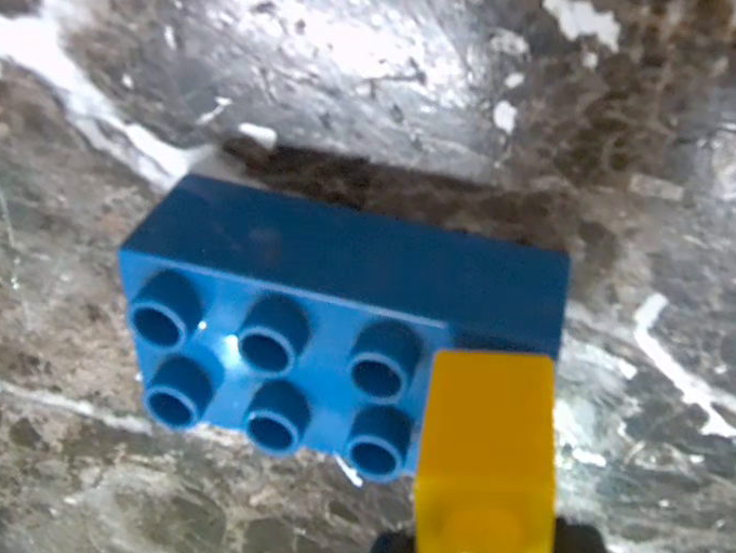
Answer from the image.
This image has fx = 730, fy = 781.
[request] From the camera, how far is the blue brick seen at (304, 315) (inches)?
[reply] 4.2 in
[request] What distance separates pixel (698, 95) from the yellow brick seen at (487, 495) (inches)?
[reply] 2.1 in
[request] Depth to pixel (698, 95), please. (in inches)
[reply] 3.5 in
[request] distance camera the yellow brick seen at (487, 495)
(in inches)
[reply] 3.3 in
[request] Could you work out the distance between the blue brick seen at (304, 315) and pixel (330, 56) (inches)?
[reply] 1.4 in
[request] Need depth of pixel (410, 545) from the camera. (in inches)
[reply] 3.8 in
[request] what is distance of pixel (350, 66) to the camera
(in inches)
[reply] 4.0 in
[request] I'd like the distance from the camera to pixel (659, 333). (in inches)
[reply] 4.5 in
